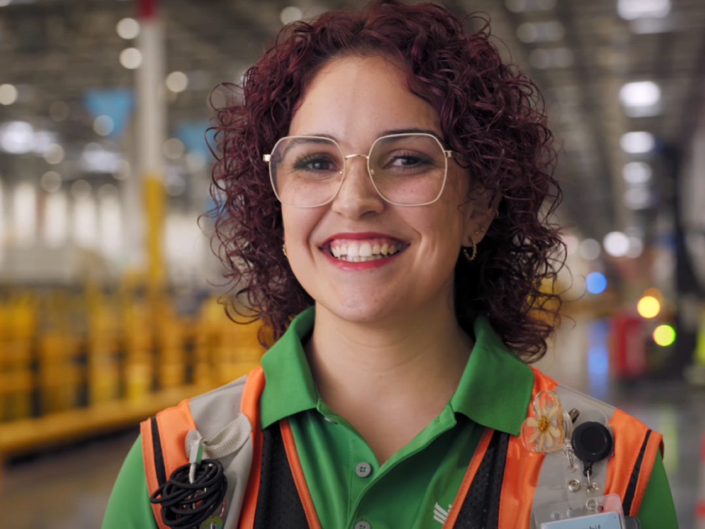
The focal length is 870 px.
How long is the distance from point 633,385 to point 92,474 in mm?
7681

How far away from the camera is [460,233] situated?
160 cm

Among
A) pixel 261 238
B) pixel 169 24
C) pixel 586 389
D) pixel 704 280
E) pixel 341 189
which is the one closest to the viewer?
pixel 341 189

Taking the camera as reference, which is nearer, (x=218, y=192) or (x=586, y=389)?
(x=218, y=192)

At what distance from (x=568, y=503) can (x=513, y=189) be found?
22.9 inches

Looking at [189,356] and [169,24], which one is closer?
[189,356]

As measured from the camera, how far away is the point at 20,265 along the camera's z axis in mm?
16196

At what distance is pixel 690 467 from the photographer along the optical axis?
676cm

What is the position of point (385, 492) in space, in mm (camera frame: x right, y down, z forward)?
(55, 375, 1436)

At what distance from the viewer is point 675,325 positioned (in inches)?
482

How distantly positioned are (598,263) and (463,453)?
3257cm

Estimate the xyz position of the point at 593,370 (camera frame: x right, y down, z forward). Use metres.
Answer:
(4.11, 1.81, 14.73)

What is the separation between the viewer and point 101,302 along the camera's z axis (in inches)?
425

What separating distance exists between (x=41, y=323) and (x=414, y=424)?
27.9 feet

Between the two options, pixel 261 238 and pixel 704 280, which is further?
pixel 704 280

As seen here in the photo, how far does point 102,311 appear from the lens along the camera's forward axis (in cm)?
1062

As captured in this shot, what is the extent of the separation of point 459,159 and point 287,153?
30cm

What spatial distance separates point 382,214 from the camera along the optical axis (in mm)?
1451

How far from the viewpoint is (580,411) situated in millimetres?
1521

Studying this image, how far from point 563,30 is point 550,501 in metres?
21.8

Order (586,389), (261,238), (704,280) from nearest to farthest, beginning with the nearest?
(261,238), (586,389), (704,280)

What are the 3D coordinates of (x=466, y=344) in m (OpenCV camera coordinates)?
(0.23, 0.16, 1.73)

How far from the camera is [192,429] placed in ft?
4.86
